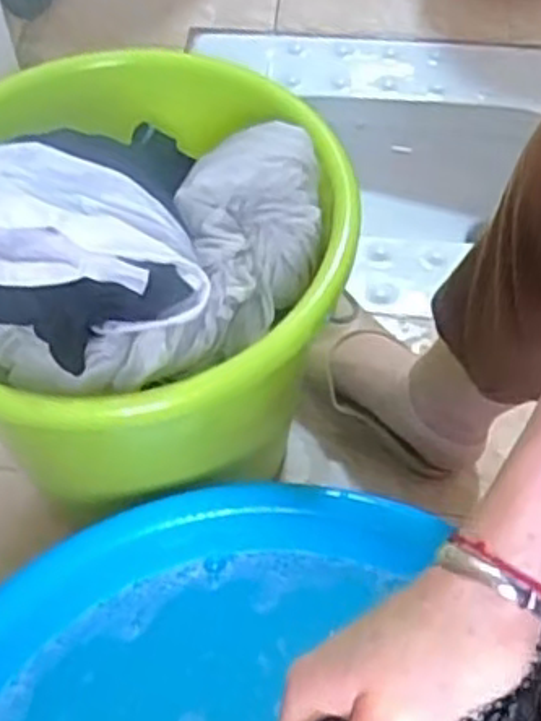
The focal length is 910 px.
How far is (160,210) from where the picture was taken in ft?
1.764

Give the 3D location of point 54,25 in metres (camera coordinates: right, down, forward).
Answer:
(-0.270, -0.419, 1.120)

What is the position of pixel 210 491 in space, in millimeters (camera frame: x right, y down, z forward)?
(-41, 88, 625)

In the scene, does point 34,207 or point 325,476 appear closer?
point 34,207

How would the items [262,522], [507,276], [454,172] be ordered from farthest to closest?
[454,172] → [262,522] → [507,276]

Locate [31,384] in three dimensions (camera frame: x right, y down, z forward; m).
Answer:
(-0.148, 0.014, 0.562)

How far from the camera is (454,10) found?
1155 millimetres

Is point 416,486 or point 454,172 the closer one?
point 416,486

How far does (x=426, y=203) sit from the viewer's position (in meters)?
1.160

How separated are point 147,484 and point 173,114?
282 mm

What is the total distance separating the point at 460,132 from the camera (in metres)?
1.113

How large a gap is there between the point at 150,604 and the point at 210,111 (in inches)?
14.29

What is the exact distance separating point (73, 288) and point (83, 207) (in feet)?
0.156

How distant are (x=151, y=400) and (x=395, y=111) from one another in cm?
70.9

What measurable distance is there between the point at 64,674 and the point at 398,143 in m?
0.765

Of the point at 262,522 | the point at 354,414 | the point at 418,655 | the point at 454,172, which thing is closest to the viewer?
the point at 418,655

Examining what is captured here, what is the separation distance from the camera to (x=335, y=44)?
44.90 inches

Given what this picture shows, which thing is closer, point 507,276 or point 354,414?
point 507,276

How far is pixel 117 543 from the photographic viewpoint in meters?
0.626

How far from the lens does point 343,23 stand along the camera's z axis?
1.143 m

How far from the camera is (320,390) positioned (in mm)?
847

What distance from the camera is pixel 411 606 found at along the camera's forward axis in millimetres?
322

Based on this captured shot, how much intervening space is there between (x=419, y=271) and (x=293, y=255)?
0.352 metres
